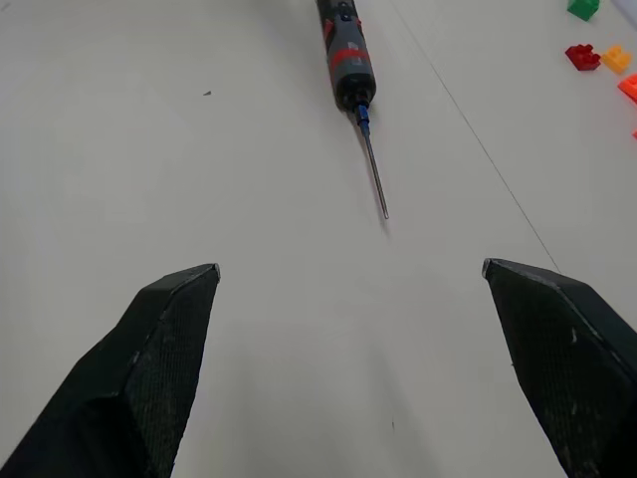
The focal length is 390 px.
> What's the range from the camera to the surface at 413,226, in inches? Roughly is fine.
11
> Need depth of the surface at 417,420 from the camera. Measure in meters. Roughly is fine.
0.21
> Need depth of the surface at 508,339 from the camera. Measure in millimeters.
92
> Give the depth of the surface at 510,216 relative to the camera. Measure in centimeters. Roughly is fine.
30
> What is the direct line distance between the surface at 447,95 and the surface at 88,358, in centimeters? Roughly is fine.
37
